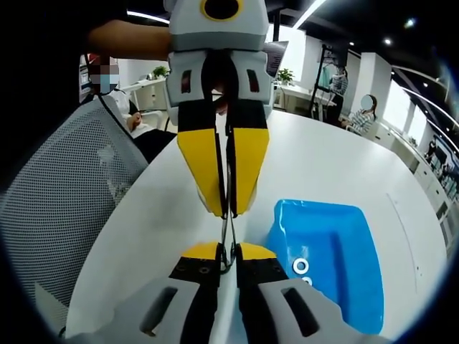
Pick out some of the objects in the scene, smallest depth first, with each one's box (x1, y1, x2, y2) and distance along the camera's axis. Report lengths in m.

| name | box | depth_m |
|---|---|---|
| green potted plant | [277, 68, 293, 85] | 2.362 |
| white desk | [276, 85, 336, 121] | 2.415 |
| green potted plant | [152, 66, 169, 79] | 2.661 |

